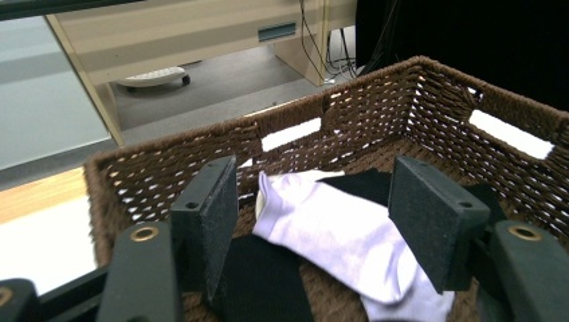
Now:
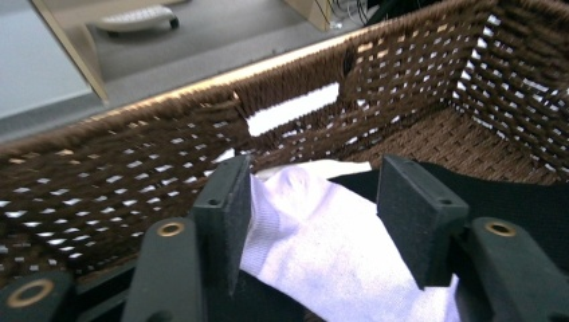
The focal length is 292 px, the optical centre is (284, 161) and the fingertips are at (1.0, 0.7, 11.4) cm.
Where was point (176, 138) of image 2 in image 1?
[218, 149]
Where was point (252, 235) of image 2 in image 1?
[265, 211]
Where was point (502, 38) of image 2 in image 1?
[428, 89]
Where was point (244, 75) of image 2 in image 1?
[260, 112]
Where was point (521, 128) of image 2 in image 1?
[450, 149]
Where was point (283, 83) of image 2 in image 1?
[284, 116]
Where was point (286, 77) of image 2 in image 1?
[286, 112]
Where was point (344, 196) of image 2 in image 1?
[325, 189]
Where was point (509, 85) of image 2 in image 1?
[437, 119]
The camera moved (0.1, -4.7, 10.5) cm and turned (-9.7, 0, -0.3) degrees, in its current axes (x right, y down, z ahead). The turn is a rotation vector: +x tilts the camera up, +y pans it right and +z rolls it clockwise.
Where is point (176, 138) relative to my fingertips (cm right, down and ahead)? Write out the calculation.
Match in image 1: (218, 149)
Lens distortion: small
Without the rotation = (218, 149) rotated by (9.7, 0, 0.3) degrees = (217, 98)
Parallax in x = 217 - 176 = 41 px
Pixels from centre = 217 - 284 = -67 px
Depth = (focal length × move right - pixels from centre × move ahead) / parallax = (292 × 0.1 - (-67) × 10.5) / 41 = (29.2 - (-703.5)) / 41 = 732.7 / 41 = 17.9 cm
Right of the camera = (x - centre x) × depth / focal length = (176 - 284) × 17.9 / 292 = -6.6 cm
Down from the camera = (y - centre y) × depth / focal length = (138 - 161) × 17.9 / 292 = -1.4 cm
Offset = (right, down, depth) - fingertips = (-6.6, -1.4, 17.9) - (1.0, 0.7, 11.4) = (-7.6, -2.1, 6.5) cm
Between the fingers? no
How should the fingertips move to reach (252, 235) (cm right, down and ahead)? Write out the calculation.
Match in image 1: (265, 211)
Lens distortion: small
Without the rotation = (265, 211) rotated by (9.7, 0, 0.3) degrees = (265, 161)
Parallax in y = 161 - 235 = -74 px
Pixels from centre = 161 - 161 = 0 px
Depth = (focal length × move down - pixels from centre × move ahead) / parallax = (292 × (-4.7) - 0 × 10.5) / (-74) = (-1372.4 - 0) / (-74) = -1372.4 / (-74) = 18.5 cm
Right of the camera = (x - centre x) × depth / focal length = (252 - 284) × 18.5 / 292 = -2.0 cm
Down from the camera = (y - centre y) × depth / focal length = (235 - 161) × 18.5 / 292 = 4.7 cm
Offset = (right, down, depth) - fingertips = (-2.0, 4.7, 18.5) - (1.0, 0.7, 11.4) = (-3.0, 4.0, 7.1) cm
Between the fingers? no
